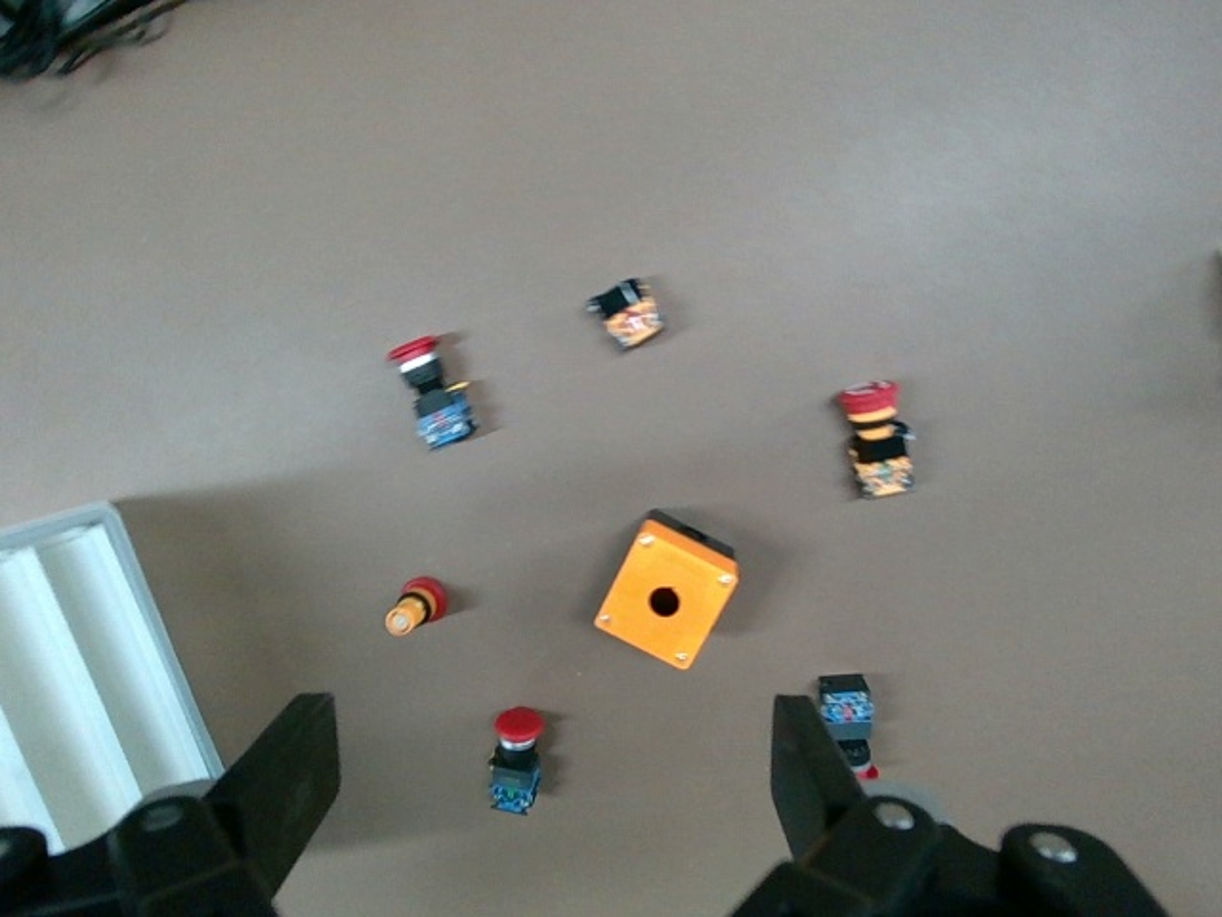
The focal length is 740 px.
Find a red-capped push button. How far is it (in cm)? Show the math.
Pixel: (516, 757)
Endpoints: (512, 812), (520, 707)
Apparent size = sqrt((520 - 512)^2 + (812 - 707)^2) = 105 px
Physical size: about 8.3 cm
Distance = focal length * physical size / apparent size = 740 * 8.3 / 105 = 58.5 cm
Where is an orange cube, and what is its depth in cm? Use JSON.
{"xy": [665, 593], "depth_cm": 50.9}
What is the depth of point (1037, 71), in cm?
45.9
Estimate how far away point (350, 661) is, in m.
0.620
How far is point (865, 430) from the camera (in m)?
0.498
